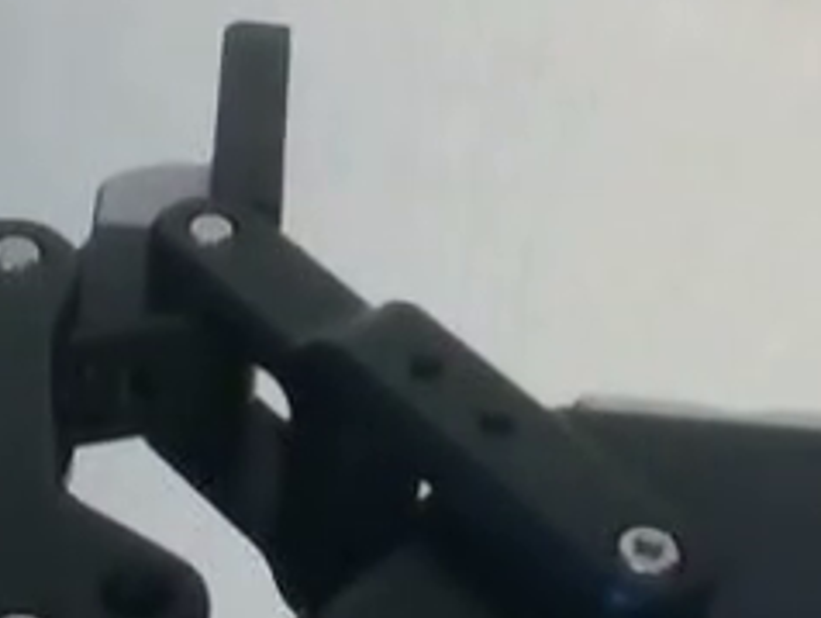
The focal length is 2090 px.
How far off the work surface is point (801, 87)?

Its height is 0.0 cm.

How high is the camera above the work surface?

The camera is at 43.9 cm.

